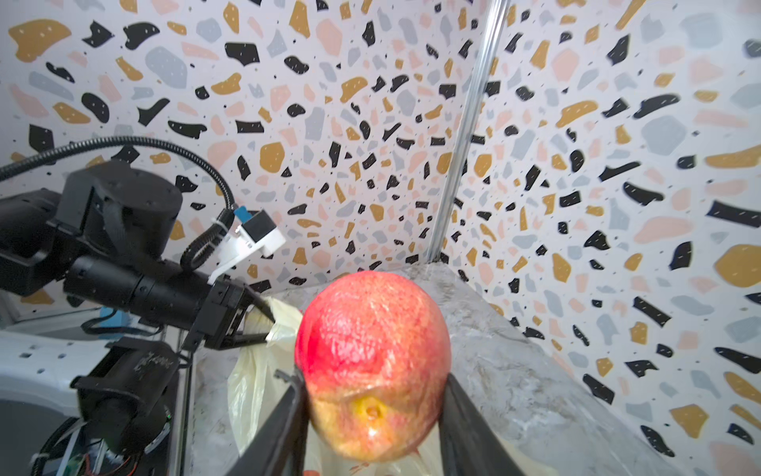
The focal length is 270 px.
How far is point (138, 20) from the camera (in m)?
0.422
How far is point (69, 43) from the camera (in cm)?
39.9
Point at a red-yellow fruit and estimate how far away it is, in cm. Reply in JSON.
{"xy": [373, 351], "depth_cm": 7.8}
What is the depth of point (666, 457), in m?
0.475
